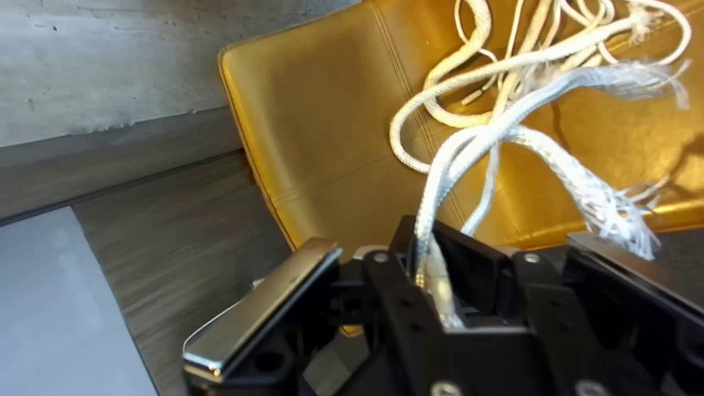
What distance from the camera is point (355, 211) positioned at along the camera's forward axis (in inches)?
19.64

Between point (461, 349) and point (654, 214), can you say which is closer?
point (461, 349)

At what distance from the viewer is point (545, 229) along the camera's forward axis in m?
0.55

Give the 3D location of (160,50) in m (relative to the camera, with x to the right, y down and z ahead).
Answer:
(-0.280, -0.217, 0.594)

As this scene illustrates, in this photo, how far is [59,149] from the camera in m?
0.48

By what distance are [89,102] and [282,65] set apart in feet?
0.84

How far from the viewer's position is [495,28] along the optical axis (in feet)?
1.70

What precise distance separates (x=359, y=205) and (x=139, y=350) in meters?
0.92

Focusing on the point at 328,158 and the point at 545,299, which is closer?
the point at 545,299

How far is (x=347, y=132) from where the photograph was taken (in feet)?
1.70

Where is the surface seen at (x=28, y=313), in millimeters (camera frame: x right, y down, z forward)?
(-744, 265, 932)

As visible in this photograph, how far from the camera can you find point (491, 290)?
132 mm

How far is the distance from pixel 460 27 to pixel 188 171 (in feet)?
3.32

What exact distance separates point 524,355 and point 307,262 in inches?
2.53

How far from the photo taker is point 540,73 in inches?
19.65

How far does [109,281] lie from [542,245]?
1.05 metres

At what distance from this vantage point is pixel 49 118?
18.50 inches

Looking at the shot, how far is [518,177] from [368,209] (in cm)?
21.6

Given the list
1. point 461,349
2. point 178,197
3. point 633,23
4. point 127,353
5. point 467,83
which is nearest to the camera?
point 461,349

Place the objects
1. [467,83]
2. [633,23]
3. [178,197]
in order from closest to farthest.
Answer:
[633,23]
[467,83]
[178,197]

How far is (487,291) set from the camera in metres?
0.14

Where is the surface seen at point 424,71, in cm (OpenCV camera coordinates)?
(10.5, -18.2, 57.6)

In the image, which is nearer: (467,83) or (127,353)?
(467,83)
